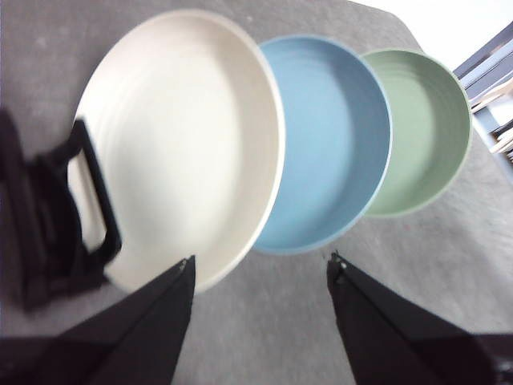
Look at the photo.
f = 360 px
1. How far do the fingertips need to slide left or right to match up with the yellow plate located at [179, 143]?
Left by 0.068 meters
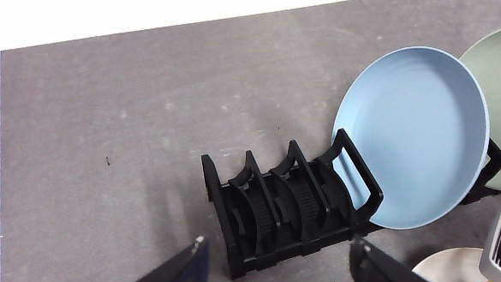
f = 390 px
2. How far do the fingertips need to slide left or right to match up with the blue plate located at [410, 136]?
Right by 0.150 meters
